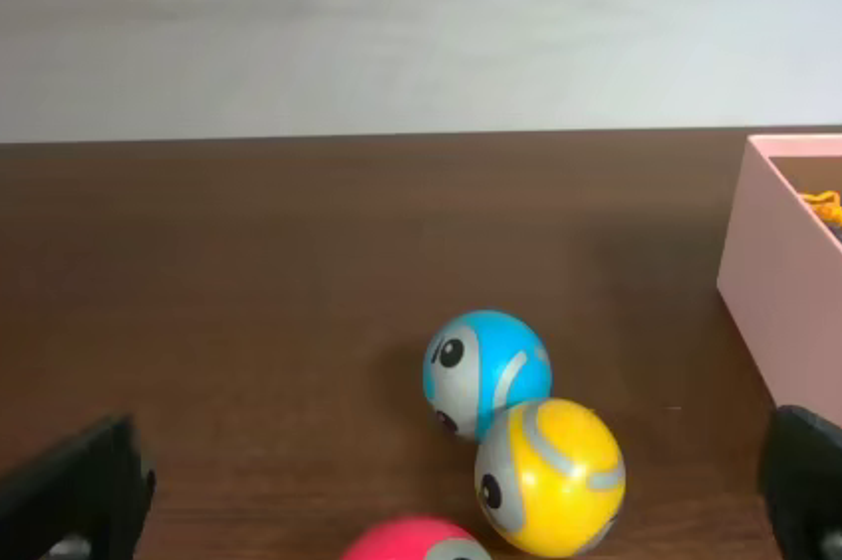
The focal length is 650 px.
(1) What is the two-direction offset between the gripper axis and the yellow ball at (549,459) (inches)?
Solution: Right 1.3 in, down 4.3 in.
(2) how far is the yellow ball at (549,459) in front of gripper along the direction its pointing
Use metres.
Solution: 0.099 m.
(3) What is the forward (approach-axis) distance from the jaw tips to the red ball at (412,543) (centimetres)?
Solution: 6.6 cm.
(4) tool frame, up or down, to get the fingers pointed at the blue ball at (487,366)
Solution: Down.
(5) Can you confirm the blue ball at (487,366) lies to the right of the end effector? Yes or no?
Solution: Yes.
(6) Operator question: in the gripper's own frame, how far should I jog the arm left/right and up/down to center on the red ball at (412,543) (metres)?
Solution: Left 0.015 m, down 0.110 m.
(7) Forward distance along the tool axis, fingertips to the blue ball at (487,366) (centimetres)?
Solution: 14.9 cm.
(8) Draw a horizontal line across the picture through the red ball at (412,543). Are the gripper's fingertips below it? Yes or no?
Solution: No.
